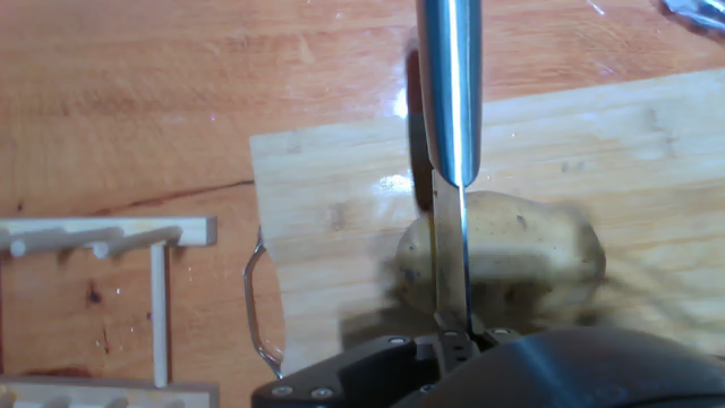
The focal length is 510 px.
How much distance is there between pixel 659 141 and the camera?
0.342m

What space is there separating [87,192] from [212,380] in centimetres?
16.8

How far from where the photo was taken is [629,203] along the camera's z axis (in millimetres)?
344

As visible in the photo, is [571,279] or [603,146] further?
[603,146]

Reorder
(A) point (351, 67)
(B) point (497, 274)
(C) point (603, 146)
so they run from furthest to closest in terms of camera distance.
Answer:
1. (A) point (351, 67)
2. (C) point (603, 146)
3. (B) point (497, 274)

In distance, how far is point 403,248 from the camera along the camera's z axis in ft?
1.031

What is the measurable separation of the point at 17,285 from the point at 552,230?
38.7 centimetres

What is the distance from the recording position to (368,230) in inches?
14.00

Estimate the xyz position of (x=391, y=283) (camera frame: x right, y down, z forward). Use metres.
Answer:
(0.015, 0.054, 0.355)

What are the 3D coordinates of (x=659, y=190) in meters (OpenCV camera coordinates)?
(0.193, -0.010, 0.343)

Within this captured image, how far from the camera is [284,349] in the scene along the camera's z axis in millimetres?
362

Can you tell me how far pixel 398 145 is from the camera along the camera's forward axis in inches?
13.92

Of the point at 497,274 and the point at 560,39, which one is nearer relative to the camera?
the point at 497,274

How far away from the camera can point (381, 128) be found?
35.4cm

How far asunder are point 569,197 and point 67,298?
0.372 m

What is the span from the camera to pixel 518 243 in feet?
0.961

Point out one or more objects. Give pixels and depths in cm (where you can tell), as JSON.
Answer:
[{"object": "blade", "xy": [451, 249]}, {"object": "board", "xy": [329, 215], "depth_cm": 35.7}, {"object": "potato", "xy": [532, 255], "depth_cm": 29.1}]

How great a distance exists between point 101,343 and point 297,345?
15.3 cm
